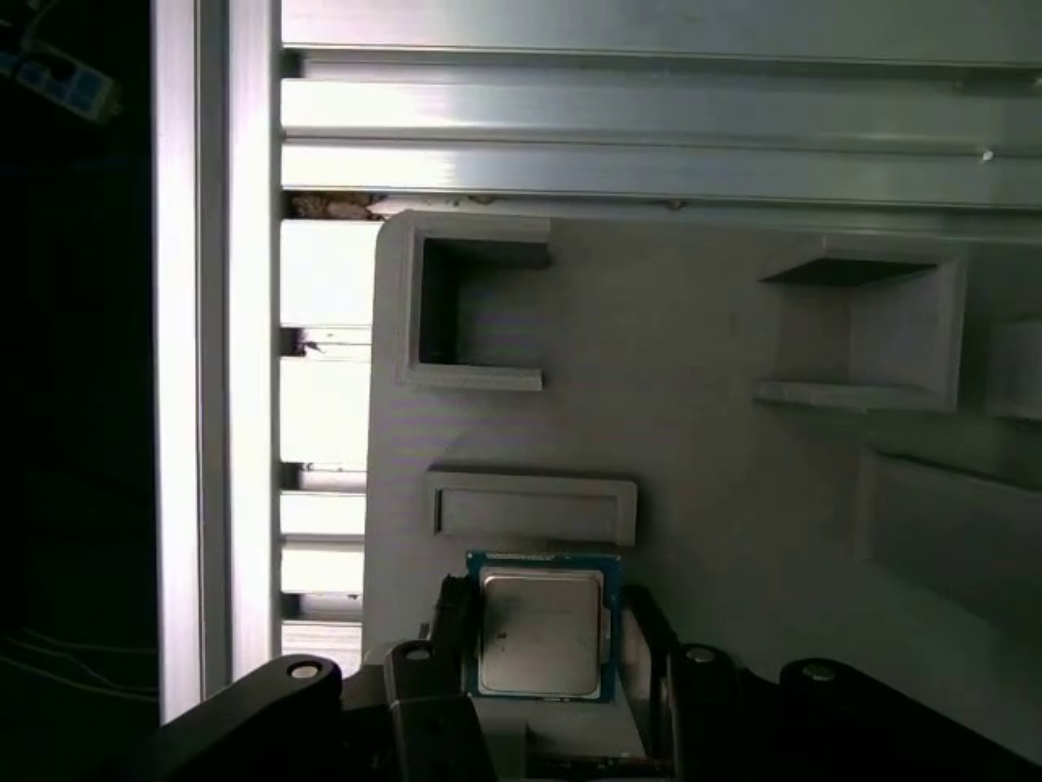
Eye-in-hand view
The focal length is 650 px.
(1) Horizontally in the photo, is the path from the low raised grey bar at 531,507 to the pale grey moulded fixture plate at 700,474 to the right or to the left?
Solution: right
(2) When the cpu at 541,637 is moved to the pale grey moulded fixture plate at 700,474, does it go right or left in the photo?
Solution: right
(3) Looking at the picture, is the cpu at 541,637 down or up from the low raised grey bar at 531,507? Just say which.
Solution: down
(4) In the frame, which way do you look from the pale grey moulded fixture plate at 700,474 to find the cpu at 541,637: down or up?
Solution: down
